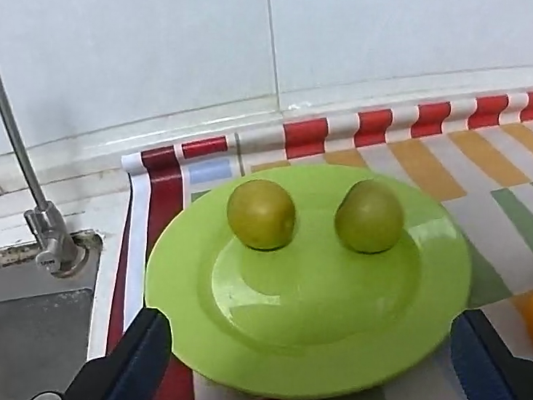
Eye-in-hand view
The width of the small green fruit at (370, 217) is 46 mm.
The green plate is at a depth of 272 mm.
From the small green fruit at (370, 217) to the green plate at (313, 318) it is 76 mm.
The estimated depth of the small green fruit at (370, 217) from the camera is 292 mm.
